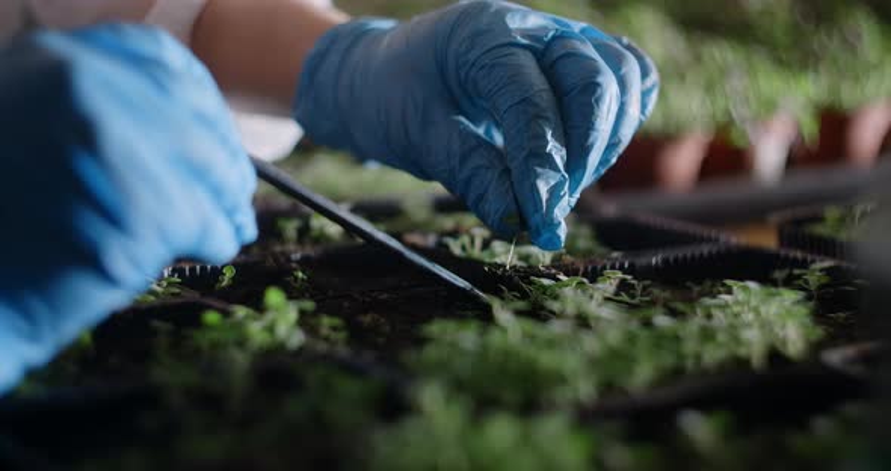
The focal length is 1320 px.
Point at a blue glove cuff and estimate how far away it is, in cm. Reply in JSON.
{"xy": [329, 85], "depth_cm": 82.0}
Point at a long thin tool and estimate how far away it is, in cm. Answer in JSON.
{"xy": [357, 227], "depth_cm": 69.4}
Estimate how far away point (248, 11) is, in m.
0.881
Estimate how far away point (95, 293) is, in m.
0.582
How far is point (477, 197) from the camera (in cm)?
73.7
